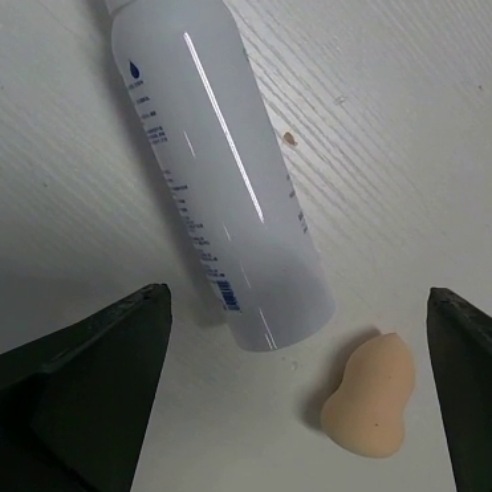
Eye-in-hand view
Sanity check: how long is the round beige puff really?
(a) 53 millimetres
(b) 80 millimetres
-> (a) 53 millimetres
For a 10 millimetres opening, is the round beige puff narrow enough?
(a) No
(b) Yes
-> (a) No
